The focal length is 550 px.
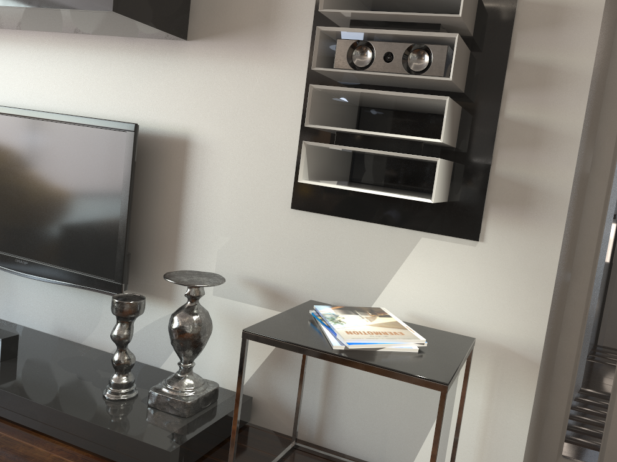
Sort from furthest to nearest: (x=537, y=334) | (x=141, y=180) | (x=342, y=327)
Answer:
(x=141, y=180) > (x=537, y=334) > (x=342, y=327)

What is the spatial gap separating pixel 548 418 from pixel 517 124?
3.64 ft

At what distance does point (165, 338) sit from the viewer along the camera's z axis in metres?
2.36

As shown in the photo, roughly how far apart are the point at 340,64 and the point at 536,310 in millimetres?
1006

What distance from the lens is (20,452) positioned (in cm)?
189

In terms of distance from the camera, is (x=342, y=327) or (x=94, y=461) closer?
(x=342, y=327)

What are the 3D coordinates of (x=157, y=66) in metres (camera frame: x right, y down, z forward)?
(-0.60, -0.67, 2.28)

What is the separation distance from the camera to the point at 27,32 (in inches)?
101

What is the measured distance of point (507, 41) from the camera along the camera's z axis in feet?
5.50

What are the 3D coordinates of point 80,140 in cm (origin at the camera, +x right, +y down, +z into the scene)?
(-91, -36, 230)

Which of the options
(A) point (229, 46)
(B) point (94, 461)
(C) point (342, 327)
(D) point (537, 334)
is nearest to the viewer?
(C) point (342, 327)

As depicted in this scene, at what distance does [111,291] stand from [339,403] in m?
1.01

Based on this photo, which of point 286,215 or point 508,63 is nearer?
point 508,63

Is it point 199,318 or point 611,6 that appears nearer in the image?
point 611,6

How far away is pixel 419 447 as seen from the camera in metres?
1.91

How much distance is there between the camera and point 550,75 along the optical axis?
1.64 metres

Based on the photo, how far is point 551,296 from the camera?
5.52 ft

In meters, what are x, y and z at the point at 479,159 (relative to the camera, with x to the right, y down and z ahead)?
(0.56, -0.23, 1.74)

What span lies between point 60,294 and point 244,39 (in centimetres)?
143

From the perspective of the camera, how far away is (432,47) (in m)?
1.59

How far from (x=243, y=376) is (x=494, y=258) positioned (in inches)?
34.4

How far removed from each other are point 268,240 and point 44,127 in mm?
1073

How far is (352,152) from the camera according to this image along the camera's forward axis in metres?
2.18
